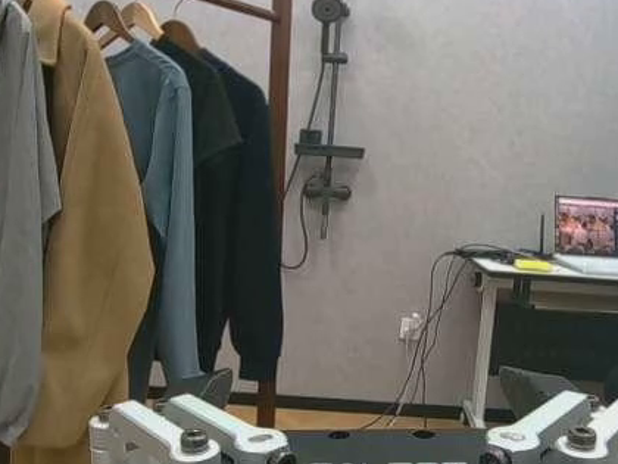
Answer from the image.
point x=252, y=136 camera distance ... 1169 millimeters.
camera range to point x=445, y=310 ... 2328 millimeters.
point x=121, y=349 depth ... 918 millimeters.
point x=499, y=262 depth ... 1977 millimeters.
